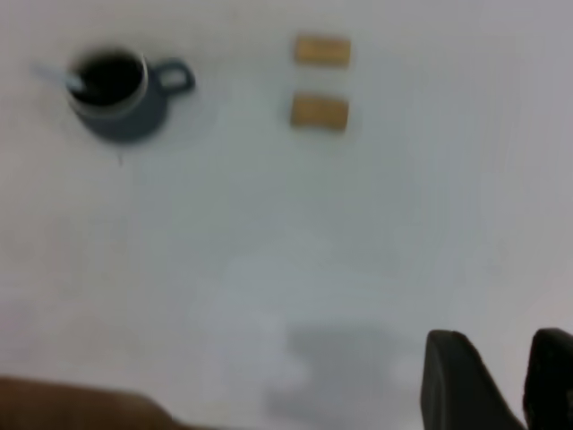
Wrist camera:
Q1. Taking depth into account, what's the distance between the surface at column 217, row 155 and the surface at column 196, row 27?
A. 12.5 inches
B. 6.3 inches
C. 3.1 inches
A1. B

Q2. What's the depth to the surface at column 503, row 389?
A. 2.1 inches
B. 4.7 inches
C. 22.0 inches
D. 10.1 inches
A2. C

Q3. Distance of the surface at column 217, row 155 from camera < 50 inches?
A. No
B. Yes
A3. B

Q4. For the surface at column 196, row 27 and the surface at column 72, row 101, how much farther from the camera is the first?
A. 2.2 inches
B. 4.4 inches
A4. B

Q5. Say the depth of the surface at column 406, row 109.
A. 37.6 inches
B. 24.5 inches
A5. B

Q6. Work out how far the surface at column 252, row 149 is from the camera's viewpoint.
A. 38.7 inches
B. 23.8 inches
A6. B

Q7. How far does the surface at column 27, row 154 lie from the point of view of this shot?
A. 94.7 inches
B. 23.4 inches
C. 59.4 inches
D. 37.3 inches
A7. B

